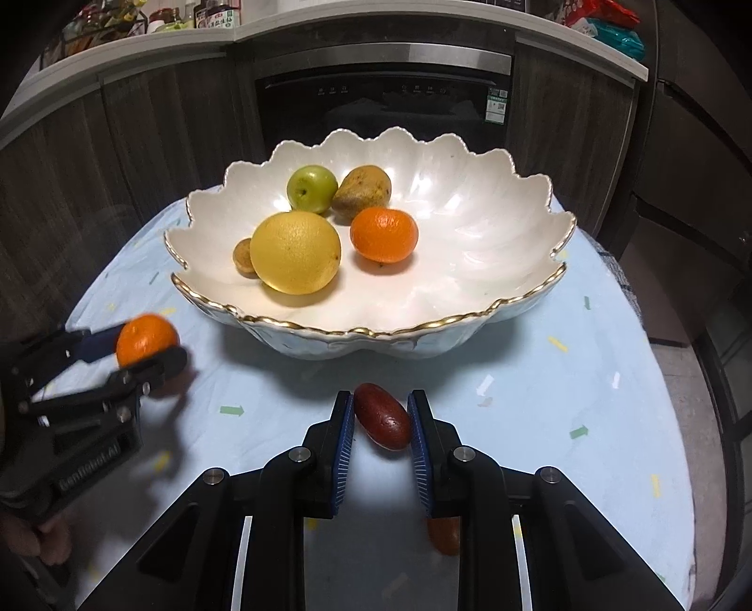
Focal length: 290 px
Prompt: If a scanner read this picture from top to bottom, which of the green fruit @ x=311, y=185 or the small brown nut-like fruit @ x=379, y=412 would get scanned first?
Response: The green fruit

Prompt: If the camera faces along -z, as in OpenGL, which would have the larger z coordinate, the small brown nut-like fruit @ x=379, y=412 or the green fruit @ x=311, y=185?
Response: The small brown nut-like fruit

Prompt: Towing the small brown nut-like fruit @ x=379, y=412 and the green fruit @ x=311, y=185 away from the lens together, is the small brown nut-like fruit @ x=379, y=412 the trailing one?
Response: Yes

